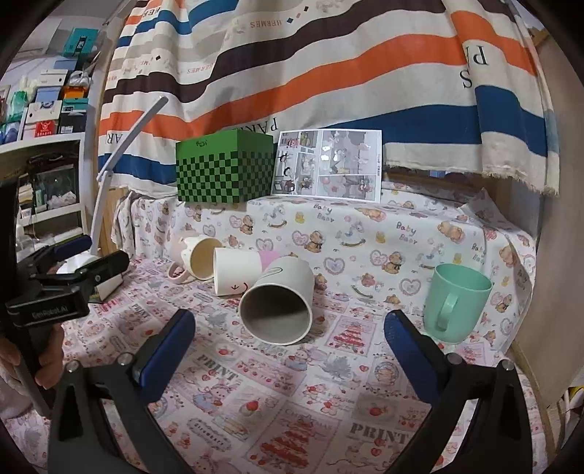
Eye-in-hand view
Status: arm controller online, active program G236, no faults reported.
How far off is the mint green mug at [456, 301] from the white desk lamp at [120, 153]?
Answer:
24.0 inches
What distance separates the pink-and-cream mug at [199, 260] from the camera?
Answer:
15.3 inches
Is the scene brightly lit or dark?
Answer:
The scene is brightly lit.
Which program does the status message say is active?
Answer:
The active program is G236.
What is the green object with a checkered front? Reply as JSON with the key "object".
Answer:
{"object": "box"}
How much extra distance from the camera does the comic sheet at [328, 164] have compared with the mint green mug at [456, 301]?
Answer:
9.3 inches
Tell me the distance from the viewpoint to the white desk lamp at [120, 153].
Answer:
13.3 inches
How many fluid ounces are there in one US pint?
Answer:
There are 16 US fluid ounces in one US pint.
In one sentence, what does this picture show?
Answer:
Several mugs lie or stand on a table covered with a patterned cloth, with a green checkered box and an illustrated sheet behind them and a striped cloth hanging at the back.
